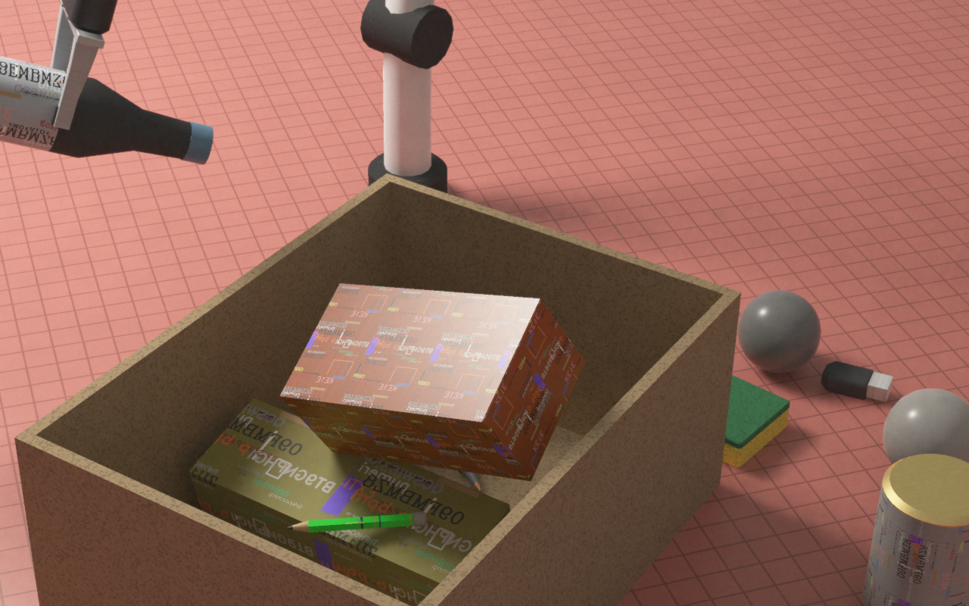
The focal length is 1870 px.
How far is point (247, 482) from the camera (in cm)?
126.3
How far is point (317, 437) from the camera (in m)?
1.284
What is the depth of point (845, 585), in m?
1.303
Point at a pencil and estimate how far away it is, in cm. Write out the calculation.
Location: (362, 523)
Edges: (288, 526), (425, 518)
Apparent span = √((425 − 288)² + (526 − 518)²) = 137 px
Physical span ≈ 8.8 cm
Distance from the camera = focal length × physical span / apparent span = 1870 × 8.8 / 137 = 120.1 cm
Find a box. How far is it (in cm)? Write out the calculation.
Location: (436, 379)
Edges: (301, 355), (569, 395)
Apparent span = √((569 − 301)² + (395 − 355)²) = 271 px
Physical span ≈ 18.2 cm
Distance from the camera = focal length × physical span / apparent span = 1870 × 18.2 / 271 = 125.6 cm
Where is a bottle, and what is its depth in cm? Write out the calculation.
Location: (92, 119)
Edges: (93, 155), (109, 88)
Apparent span = √((109 − 93)² + (155 − 88)²) = 69 px
Physical span ≈ 5.0 cm
Distance from the camera = focal length × physical span / apparent span = 1870 × 5.0 / 69 = 135.5 cm
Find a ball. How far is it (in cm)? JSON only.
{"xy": [927, 426], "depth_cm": 135.7}
